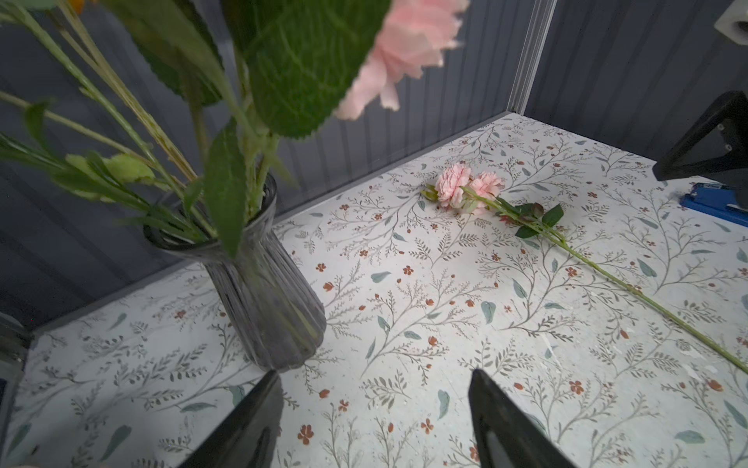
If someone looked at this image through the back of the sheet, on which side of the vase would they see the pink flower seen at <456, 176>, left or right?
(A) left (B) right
(A)
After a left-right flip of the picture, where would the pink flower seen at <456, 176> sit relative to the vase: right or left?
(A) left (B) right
(A)
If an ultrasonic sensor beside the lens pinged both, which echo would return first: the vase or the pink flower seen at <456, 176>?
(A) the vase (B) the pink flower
(A)
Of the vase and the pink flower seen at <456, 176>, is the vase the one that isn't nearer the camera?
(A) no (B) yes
(A)
